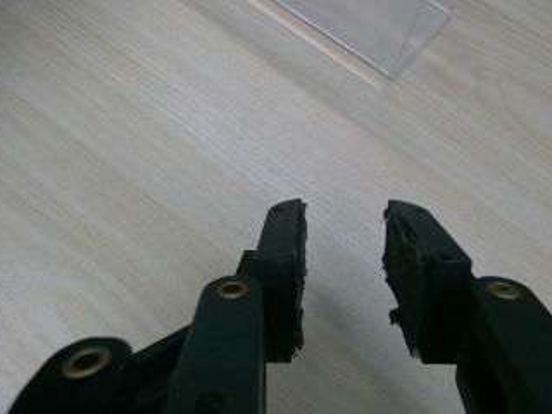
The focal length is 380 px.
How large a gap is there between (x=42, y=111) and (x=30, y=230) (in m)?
0.052

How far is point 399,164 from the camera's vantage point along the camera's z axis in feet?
0.522

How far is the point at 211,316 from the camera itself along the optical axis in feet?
0.210

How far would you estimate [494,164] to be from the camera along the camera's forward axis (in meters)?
0.162

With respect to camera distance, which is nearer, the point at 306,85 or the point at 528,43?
the point at 306,85

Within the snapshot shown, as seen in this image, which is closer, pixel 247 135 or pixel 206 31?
pixel 247 135

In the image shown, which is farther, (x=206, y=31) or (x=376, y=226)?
(x=206, y=31)

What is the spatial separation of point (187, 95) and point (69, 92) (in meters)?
0.048

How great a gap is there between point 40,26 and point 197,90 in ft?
0.256

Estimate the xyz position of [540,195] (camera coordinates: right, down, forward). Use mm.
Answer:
(119, -5, 157)

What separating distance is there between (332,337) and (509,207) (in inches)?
3.80

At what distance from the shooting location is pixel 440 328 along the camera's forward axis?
7.2 centimetres

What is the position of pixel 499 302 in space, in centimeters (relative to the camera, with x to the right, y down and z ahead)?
(3.8, 1.6, 6.0)

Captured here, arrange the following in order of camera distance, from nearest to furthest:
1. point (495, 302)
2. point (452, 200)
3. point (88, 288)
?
1. point (495, 302)
2. point (88, 288)
3. point (452, 200)

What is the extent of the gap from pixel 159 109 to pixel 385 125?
99mm

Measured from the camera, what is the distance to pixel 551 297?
139mm

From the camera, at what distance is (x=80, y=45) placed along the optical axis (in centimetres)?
17.6

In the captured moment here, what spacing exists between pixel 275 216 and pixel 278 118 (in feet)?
0.275

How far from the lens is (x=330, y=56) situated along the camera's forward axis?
0.596 feet

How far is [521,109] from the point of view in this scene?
0.176 metres

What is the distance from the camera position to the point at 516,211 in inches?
6.03

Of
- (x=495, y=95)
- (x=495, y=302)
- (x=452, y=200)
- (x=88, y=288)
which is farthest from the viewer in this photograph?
(x=495, y=95)

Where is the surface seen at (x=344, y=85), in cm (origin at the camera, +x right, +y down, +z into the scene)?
(3.3, -5.8, 17.5)
